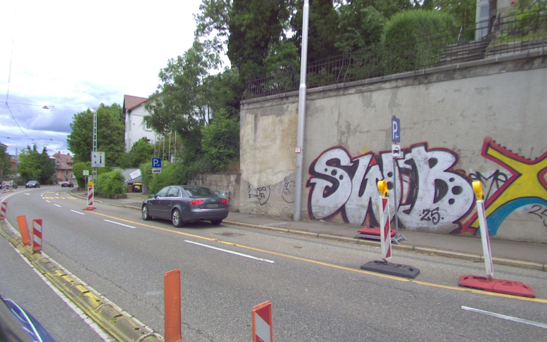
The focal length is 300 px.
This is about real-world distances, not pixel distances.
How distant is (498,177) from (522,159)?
0.59 m

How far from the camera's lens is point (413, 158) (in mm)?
8465

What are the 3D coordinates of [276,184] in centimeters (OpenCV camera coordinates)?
(13, 54, 1181)

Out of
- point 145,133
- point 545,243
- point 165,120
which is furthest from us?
point 145,133

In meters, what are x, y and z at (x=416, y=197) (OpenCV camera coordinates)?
(3.96, 0.72, 8.44)

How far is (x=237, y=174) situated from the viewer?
1352cm

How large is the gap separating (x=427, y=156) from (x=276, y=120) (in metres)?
5.61

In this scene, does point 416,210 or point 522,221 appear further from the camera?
point 416,210

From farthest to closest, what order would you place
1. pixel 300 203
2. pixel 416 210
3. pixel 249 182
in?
pixel 249 182 > pixel 300 203 > pixel 416 210

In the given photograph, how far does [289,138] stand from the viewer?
1142 centimetres

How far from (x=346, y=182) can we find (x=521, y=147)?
4.43m

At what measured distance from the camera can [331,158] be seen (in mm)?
10144

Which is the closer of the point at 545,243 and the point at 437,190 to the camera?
the point at 545,243

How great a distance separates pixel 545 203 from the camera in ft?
22.2

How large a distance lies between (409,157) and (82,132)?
5053 cm

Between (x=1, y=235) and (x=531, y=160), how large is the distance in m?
13.3

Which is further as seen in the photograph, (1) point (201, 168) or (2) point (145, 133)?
(2) point (145, 133)

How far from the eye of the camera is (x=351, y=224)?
31.4ft

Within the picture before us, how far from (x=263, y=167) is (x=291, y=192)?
171 cm

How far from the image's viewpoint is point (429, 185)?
8255mm

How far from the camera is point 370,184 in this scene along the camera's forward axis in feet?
30.5

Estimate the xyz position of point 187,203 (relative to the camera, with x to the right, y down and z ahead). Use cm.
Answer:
(-279, 103, 974)

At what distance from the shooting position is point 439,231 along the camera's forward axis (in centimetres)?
805
